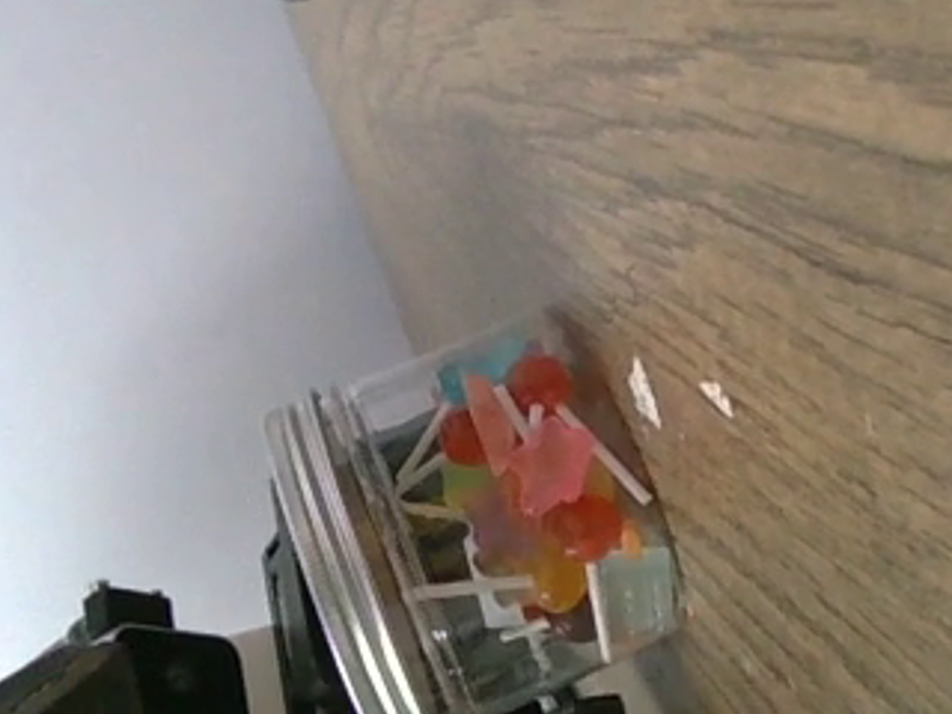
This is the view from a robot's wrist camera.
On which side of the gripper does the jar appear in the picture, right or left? left
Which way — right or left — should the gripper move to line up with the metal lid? left
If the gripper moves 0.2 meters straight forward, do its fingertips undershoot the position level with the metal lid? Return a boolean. false
